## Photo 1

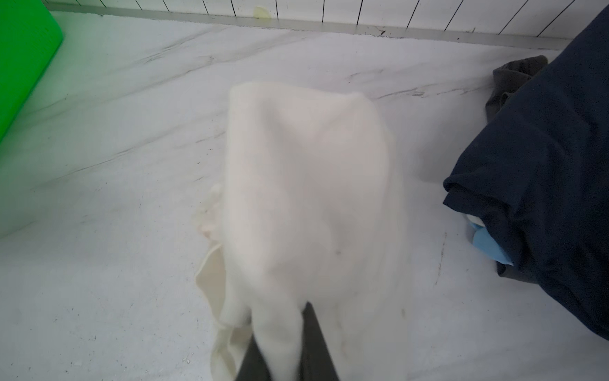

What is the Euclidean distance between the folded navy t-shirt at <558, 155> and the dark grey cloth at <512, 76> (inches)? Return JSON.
{"result_in": 6.6}
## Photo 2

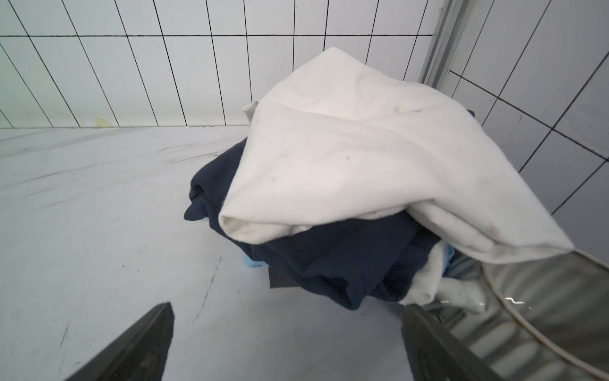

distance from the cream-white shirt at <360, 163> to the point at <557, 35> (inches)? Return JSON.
{"result_in": 11.6}
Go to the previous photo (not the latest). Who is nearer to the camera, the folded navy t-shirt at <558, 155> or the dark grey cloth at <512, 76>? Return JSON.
{"result": "folded navy t-shirt"}
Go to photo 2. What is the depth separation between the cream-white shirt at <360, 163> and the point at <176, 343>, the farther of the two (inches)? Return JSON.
{"result_in": 1.2}
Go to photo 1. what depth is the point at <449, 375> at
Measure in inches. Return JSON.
{"result_in": 10.0}
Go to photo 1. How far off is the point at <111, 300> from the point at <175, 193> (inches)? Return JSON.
{"result_in": 5.5}
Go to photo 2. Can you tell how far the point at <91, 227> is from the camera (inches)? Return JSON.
{"result_in": 10.0}
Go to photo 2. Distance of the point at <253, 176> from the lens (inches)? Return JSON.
{"result_in": 6.3}
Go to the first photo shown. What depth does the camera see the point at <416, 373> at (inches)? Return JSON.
{"result_in": 10.0}
